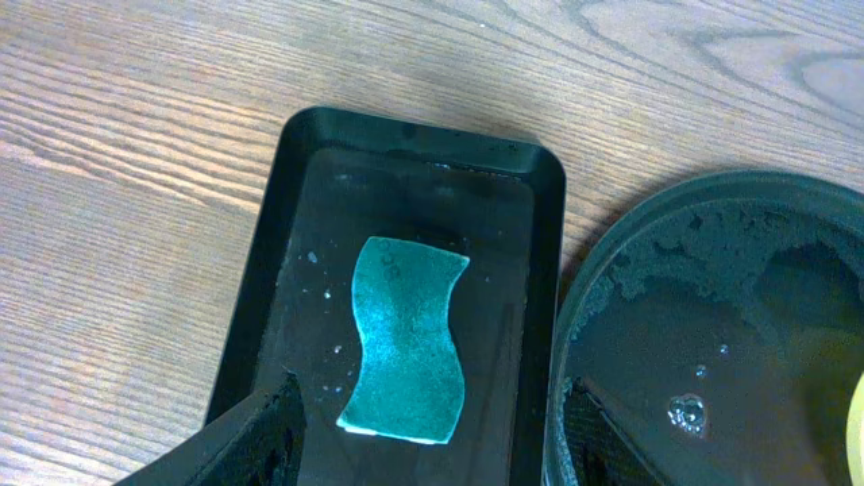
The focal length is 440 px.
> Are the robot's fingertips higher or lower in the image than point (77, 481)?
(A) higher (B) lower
(A) higher
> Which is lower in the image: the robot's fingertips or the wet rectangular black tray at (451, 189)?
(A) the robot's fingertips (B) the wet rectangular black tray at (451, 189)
(A) the robot's fingertips
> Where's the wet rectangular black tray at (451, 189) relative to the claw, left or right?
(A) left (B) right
(B) right
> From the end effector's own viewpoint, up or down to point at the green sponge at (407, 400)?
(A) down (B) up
(A) down
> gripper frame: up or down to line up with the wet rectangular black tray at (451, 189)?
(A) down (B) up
(A) down
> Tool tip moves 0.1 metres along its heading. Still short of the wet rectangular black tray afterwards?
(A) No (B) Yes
(B) Yes
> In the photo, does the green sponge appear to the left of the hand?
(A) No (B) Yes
(B) Yes
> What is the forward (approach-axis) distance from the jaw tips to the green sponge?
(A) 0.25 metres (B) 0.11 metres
(B) 0.11 metres
